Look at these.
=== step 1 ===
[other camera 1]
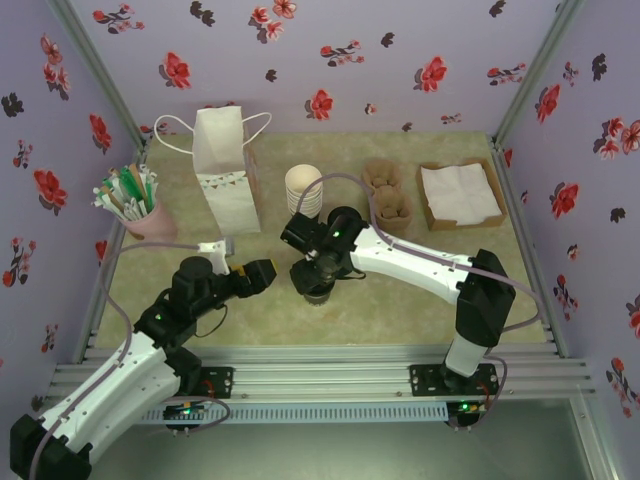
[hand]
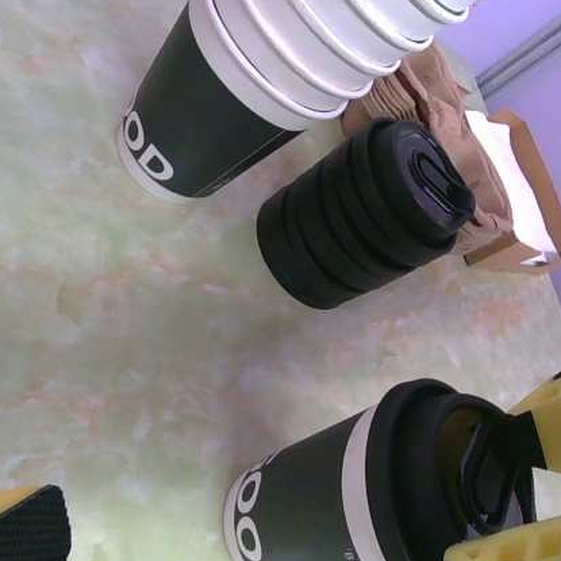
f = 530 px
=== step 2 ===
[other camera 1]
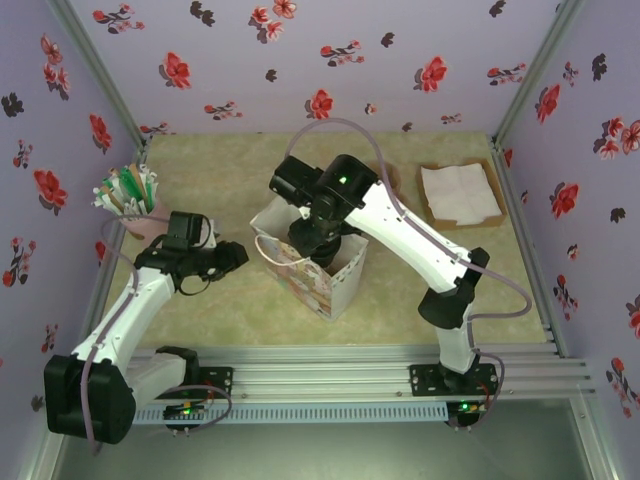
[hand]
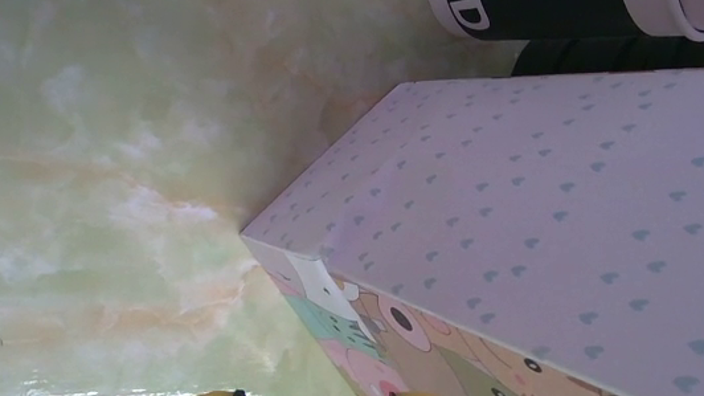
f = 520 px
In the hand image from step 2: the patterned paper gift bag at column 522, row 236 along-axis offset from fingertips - 5.1 cm
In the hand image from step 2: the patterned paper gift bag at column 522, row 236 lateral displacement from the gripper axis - 5.4 cm right
